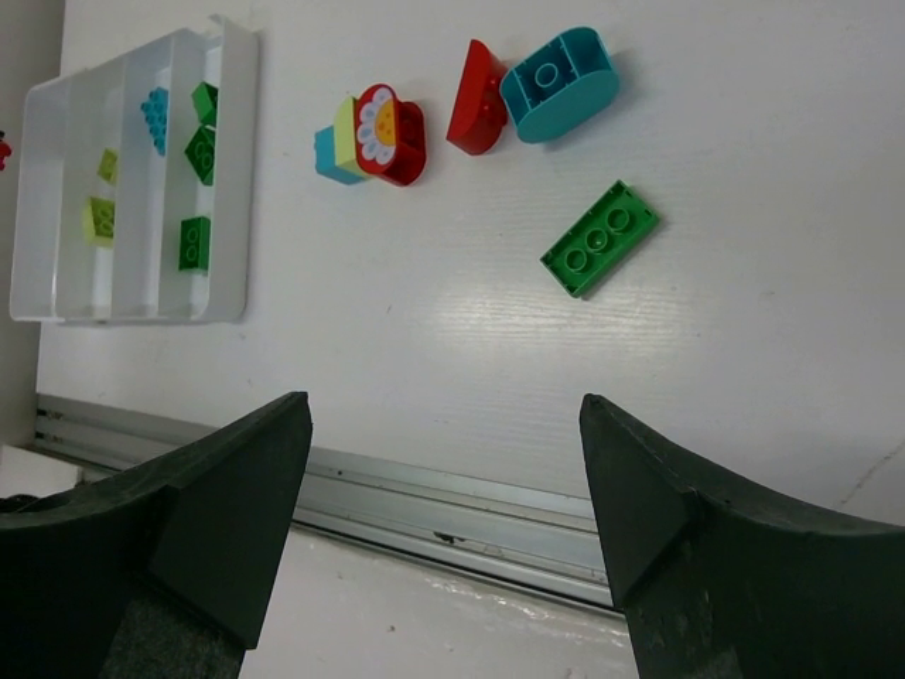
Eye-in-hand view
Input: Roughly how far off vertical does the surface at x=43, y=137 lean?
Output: about 13°
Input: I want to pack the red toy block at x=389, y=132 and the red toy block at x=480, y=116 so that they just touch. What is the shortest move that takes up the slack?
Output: about 39 mm
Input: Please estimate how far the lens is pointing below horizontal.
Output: about 58°
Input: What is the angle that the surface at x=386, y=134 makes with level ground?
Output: about 1°
